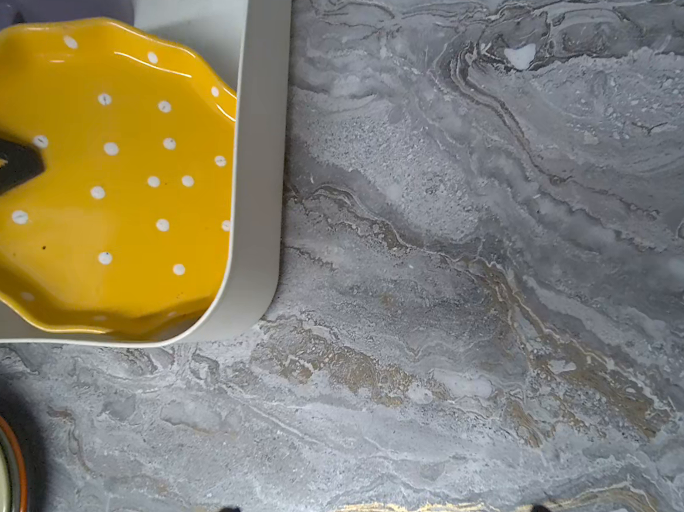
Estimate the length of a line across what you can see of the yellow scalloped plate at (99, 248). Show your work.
Actual size ≈ 19.0 cm
Opposite edges: (71, 332), (87, 19)
Size in the image = √((87 - 71)² + (332 - 19)²) = 313 px
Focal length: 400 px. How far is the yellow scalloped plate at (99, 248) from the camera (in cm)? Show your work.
Distance = focal length × actual size / size in the image = 400 × 19.0 / 313 = 24.3 cm
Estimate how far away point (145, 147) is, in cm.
27.4
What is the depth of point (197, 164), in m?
0.283
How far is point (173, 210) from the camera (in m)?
0.275
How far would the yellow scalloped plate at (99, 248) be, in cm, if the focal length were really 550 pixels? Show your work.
Distance = focal length × actual size / size in the image = 550 × 19.0 / 313 = 33.4 cm
